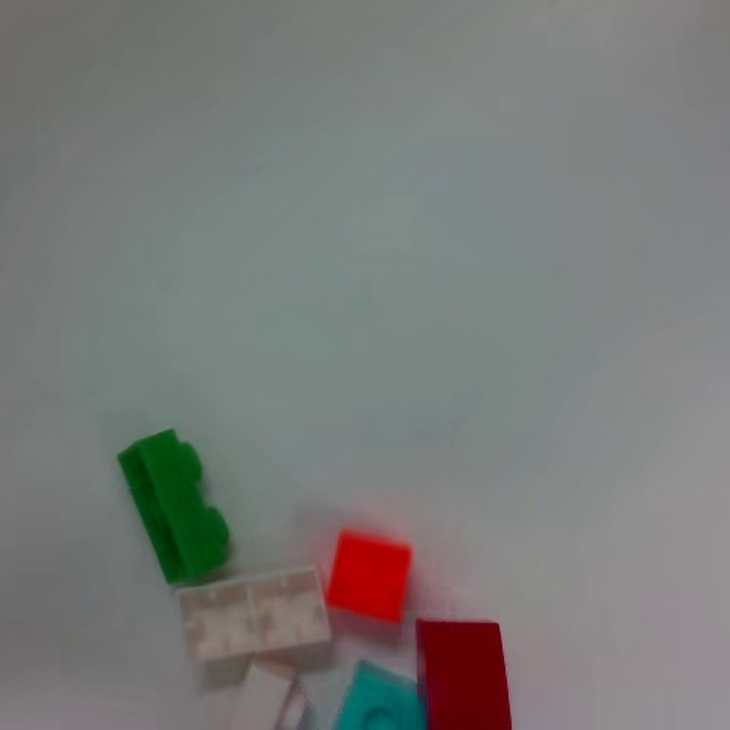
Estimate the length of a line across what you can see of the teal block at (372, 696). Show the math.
True span: about 1.5 cm
Opposite edges: (344, 696), (419, 696)
Span in the image = 419 - 344 = 75 px
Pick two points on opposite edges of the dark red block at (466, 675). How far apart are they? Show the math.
True span: about 1.7 cm
Opposite edges: (419, 675), (506, 675)
Span in the image = 506 - 419 = 87 px
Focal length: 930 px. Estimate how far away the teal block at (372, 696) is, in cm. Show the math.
Depth = focal length * true span / span in the image = 930 * 1.5 / 75 = 18.6 cm
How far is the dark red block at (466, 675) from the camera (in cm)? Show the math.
Depth = focal length * true span / span in the image = 930 * 1.7 / 87 = 18.2 cm
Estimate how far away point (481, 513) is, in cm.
20.1
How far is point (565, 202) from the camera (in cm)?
20.0
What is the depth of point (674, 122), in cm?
19.7
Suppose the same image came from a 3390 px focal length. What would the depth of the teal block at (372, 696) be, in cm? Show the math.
Depth = focal length * true span / span in the image = 3390 * 1.5 / 75 = 67.8 cm
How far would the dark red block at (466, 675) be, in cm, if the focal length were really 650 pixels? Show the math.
Depth = focal length * true span / span in the image = 650 * 1.7 / 87 = 12.7 cm
